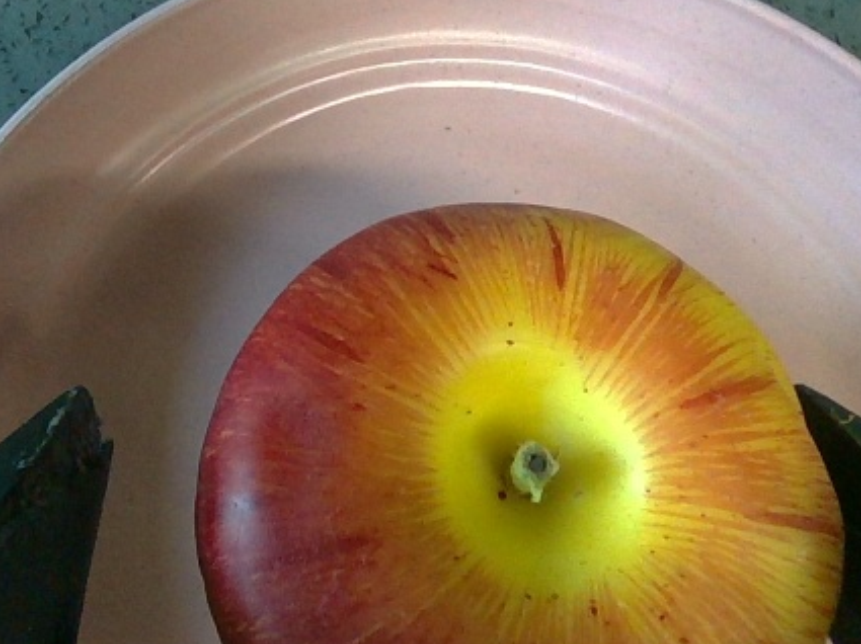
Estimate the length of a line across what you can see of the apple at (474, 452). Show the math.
Real size ≈ 6.0 cm
Endpoints: (201, 452), (817, 452)
Apparent size = 817 − 201 = 616 px
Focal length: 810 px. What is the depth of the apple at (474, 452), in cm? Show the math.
Depth = focal length × real size ÷ apparent size = 810 × 6.0 ÷ 616 = 7.9 cm
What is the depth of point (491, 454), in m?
0.076
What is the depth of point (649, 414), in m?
0.076
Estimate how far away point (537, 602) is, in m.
0.070
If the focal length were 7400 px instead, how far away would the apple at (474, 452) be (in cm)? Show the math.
Depth = focal length × real size ÷ apparent size = 7400 × 6.0 ÷ 616 = 72.1 cm
